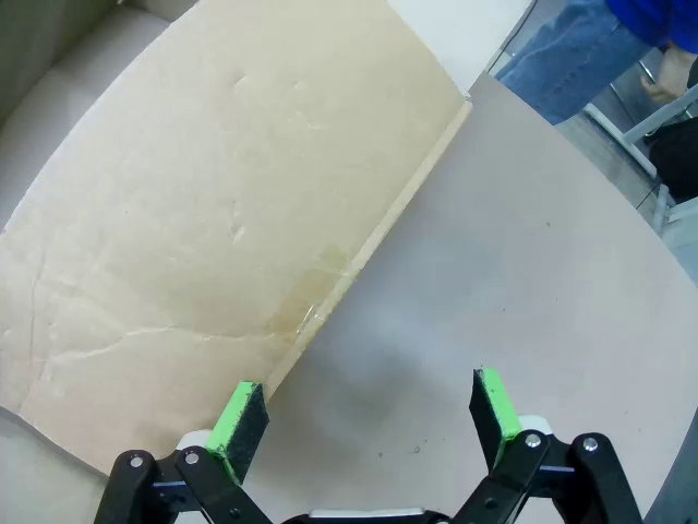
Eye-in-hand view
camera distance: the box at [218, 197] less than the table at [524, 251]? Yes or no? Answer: yes
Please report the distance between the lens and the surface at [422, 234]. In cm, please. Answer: approximately 28.0 cm
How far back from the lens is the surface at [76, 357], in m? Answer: approximately 0.112 m
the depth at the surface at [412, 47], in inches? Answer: approximately 6.3 in
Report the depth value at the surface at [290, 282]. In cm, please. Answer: approximately 14.9 cm
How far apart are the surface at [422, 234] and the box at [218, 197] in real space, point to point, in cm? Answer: approximately 17.9 cm
